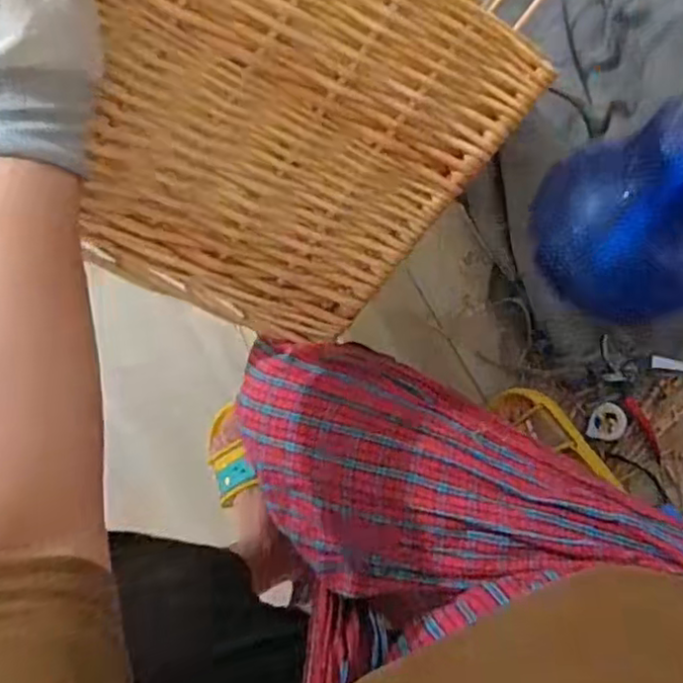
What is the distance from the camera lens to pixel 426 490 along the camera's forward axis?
533mm

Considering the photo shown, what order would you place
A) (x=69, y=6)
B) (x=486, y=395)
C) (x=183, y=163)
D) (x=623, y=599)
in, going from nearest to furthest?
(x=623, y=599)
(x=69, y=6)
(x=183, y=163)
(x=486, y=395)

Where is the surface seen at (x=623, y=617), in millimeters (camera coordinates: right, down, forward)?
(138, 135, 313)

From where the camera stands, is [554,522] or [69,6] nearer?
[69,6]

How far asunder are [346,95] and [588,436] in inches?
24.35

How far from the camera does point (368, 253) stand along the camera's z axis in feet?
1.736

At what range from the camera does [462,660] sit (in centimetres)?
32.4

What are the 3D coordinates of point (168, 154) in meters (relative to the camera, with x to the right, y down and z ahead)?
(-0.116, -0.131, 0.468)

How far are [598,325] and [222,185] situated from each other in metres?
0.577

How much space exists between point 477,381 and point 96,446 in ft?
2.096

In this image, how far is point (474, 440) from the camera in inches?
21.79

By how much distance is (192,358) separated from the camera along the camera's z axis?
100.7cm

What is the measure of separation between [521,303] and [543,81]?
0.482m

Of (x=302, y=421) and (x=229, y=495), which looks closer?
(x=302, y=421)

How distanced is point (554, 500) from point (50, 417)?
0.371 meters

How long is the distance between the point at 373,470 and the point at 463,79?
1.028 feet

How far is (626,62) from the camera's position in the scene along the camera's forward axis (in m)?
0.819

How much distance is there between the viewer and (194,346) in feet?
3.294

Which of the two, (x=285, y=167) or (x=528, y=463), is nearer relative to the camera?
(x=285, y=167)

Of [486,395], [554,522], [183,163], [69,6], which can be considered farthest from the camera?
[486,395]

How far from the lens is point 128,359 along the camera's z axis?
1.009m

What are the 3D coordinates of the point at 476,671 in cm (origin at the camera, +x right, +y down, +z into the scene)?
(6.7, 15.7, 32.2)

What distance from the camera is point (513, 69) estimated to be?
0.443m
